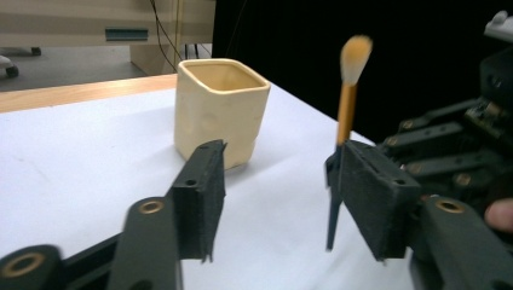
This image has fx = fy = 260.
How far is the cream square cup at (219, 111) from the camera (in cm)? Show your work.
True size ≈ 9.4 cm
Opposite edges: (176, 101), (260, 121)
Size in the image = sqrt((260 - 176)^2 + (121 - 101)^2) = 86 px
Depth = focal length * true size / size in the image = 260 * 9.4 / 86 = 28.4 cm
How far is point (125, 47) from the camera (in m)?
2.156
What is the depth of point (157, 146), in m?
0.327
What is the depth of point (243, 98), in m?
0.258
